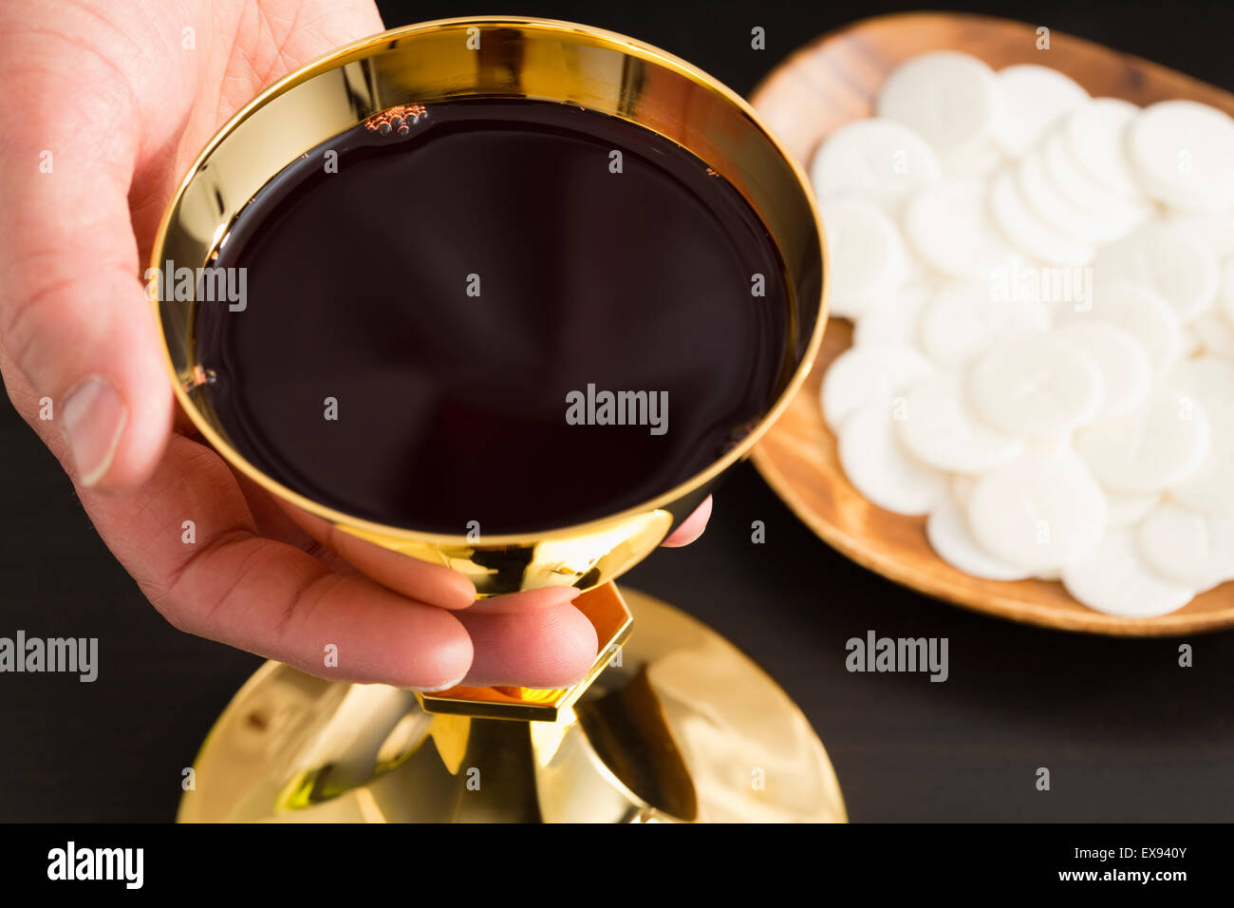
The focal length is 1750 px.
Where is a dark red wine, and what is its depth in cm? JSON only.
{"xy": [492, 317], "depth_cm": 29.3}
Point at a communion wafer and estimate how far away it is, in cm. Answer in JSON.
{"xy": [1037, 512], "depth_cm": 39.7}
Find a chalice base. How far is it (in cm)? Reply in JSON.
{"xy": [529, 771], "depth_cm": 35.0}
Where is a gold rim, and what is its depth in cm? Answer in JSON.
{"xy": [539, 535], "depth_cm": 25.1}
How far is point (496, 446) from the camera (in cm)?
27.9
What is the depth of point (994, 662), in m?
0.40
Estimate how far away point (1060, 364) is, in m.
0.41
